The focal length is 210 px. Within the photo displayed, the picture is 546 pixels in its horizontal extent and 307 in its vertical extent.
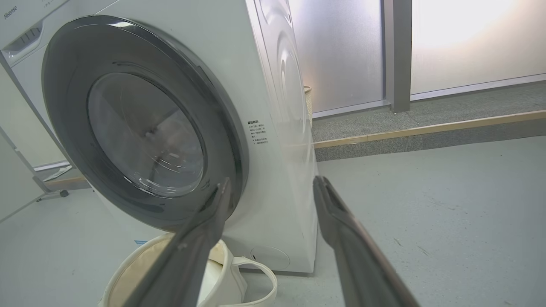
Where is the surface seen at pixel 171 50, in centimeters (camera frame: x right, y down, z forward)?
(-15.0, -15.0, 30.9)

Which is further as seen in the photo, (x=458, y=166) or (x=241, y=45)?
(x=458, y=166)

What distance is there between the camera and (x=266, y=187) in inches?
16.56

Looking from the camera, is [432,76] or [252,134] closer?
[252,134]

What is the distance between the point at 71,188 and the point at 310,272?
1710mm

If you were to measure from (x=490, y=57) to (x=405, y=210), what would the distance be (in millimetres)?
883

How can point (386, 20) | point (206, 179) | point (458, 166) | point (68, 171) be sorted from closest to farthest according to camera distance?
point (206, 179), point (458, 166), point (386, 20), point (68, 171)

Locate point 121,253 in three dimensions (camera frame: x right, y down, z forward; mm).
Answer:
(-575, 394, 782)

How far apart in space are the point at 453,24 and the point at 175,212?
1294 mm

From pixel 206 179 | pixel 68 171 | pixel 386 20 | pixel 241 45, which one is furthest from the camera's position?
pixel 68 171

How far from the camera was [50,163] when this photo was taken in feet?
4.81

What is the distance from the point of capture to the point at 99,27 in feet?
1.07

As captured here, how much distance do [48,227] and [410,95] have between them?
2.06 metres

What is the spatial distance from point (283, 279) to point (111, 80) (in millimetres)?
612

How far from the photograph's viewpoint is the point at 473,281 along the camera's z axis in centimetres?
44.0

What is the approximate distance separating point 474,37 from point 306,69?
749mm

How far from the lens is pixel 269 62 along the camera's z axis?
0.35 m

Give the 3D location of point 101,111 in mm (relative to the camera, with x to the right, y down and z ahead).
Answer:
(-368, -85, 443)

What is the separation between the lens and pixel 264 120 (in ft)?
1.16

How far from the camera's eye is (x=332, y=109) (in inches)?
44.67

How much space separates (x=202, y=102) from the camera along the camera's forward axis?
333 mm

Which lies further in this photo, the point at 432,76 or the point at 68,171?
the point at 68,171

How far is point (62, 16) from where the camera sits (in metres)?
0.35
